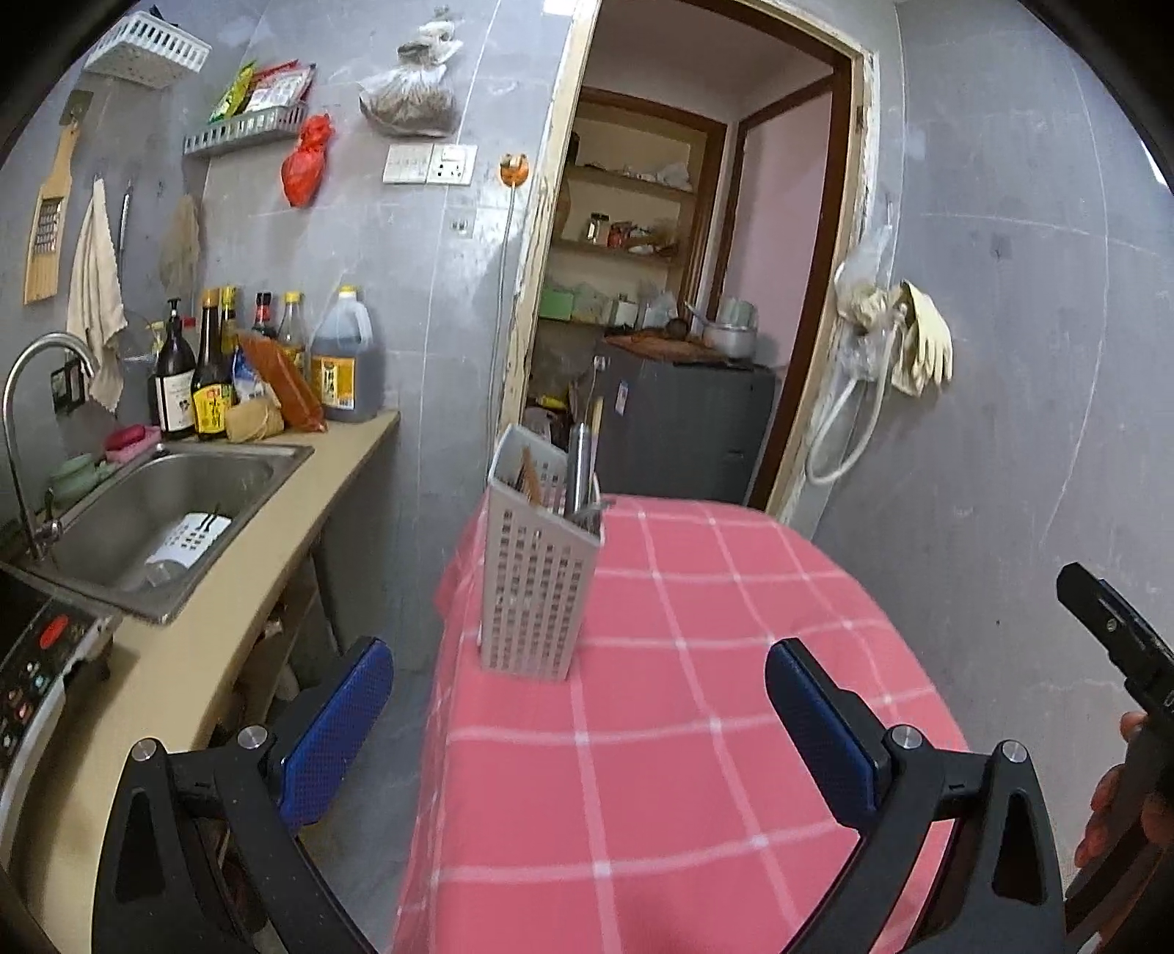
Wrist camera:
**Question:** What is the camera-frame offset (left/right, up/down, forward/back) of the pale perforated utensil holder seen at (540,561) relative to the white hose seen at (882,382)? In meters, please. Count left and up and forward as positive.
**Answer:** [+0.673, -0.308, -0.497]

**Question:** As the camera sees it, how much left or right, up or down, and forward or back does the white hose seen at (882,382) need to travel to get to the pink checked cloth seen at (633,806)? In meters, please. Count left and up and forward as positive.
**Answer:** [+0.614, -0.463, -0.541]

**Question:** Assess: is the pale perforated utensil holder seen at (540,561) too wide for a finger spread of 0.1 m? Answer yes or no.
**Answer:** No

